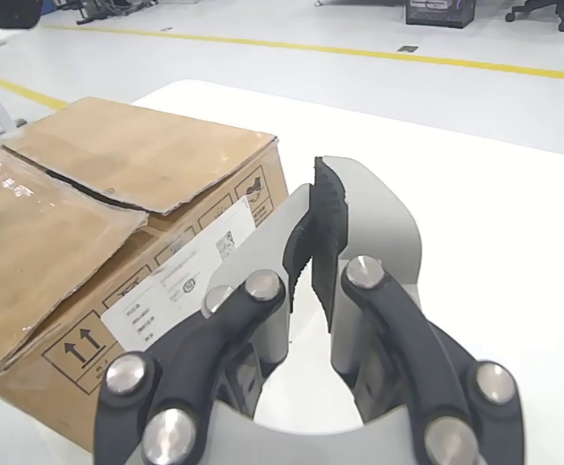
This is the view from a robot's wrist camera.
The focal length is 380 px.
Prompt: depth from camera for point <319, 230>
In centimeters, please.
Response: 11.8

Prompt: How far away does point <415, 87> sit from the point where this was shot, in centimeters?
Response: 190.8

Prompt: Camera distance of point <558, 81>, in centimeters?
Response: 170.4

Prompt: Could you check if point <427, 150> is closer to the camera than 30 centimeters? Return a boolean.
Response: false

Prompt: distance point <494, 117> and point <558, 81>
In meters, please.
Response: 0.535

